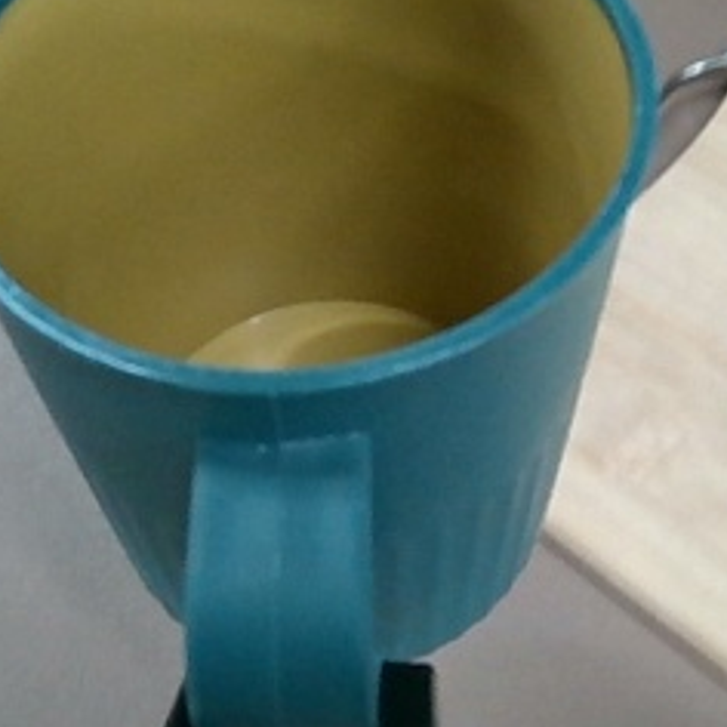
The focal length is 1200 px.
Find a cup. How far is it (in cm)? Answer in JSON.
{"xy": [294, 130], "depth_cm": 18.0}
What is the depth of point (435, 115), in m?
0.17
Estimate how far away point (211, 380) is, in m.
0.11
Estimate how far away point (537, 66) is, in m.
0.15
